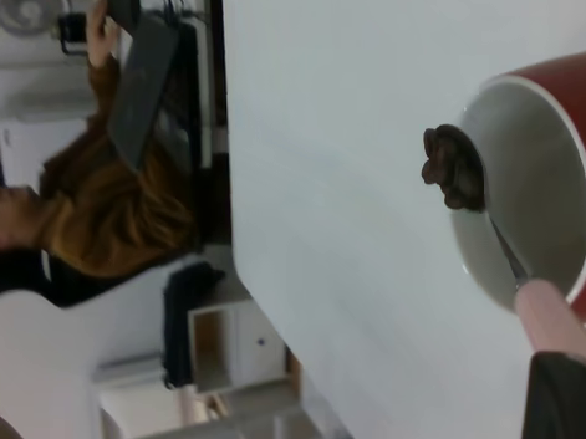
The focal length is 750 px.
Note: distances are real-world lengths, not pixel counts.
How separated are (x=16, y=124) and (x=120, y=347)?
114.4 centimetres

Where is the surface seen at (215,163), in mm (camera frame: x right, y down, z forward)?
(-142, -103, 1390)

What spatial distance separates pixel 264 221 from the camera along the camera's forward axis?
2.570 feet

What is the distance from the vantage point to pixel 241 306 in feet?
10.927

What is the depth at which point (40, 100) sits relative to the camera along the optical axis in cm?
290.8

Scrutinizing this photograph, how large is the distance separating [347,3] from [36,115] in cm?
250.2

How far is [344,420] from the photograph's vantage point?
2.131 feet

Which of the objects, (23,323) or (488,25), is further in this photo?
(23,323)

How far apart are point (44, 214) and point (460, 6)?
166.6 centimetres

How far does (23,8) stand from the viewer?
265.2 centimetres

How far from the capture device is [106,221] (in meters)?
1.826

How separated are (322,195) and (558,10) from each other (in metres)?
0.313

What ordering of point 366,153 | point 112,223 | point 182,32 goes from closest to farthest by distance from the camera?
point 366,153 → point 182,32 → point 112,223

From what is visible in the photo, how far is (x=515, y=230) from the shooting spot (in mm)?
261

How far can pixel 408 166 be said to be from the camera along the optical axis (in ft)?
1.565

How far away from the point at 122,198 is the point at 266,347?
1758 mm

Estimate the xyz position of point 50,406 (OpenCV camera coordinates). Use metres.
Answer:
(-1.062, 0.818, 3.397)

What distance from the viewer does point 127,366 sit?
3.454 metres

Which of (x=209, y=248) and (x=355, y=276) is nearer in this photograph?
(x=355, y=276)

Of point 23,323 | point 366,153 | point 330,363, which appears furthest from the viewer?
point 23,323

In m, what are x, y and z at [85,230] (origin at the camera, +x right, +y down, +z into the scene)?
(-0.493, 0.026, 1.821)

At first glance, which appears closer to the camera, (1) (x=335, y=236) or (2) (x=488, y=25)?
(2) (x=488, y=25)

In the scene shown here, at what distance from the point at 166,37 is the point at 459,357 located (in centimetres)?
97.7
